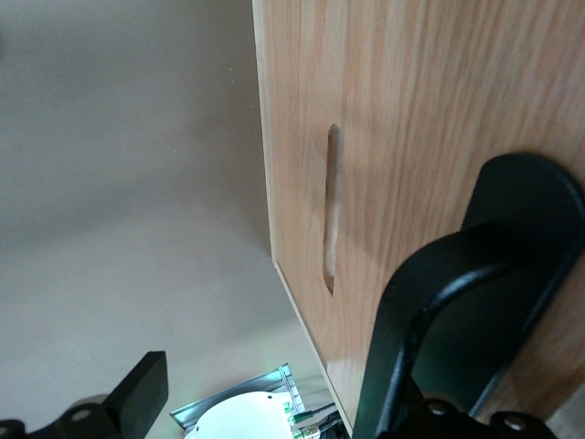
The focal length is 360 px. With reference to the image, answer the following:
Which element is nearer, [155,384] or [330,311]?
[155,384]

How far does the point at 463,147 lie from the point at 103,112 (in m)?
0.270

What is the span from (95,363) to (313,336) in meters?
0.286

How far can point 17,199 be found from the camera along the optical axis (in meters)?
0.290

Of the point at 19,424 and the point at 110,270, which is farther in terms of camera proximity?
the point at 110,270

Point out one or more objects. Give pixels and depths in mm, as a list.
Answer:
- black bar handle (439,284): 88 mm

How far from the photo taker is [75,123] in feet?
0.895

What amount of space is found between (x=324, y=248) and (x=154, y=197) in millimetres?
177

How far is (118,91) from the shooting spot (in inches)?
10.64

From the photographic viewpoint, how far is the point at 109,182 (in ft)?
1.010

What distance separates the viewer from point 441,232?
0.415 ft

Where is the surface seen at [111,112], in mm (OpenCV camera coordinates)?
(-144, -89, 277)

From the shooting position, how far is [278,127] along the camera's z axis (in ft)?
0.938

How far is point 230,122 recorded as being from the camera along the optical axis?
0.315m

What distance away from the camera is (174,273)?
390mm

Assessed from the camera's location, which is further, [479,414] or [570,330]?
[479,414]

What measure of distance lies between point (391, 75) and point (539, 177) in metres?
0.071

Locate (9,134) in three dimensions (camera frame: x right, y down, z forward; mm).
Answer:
(-213, -67, 262)
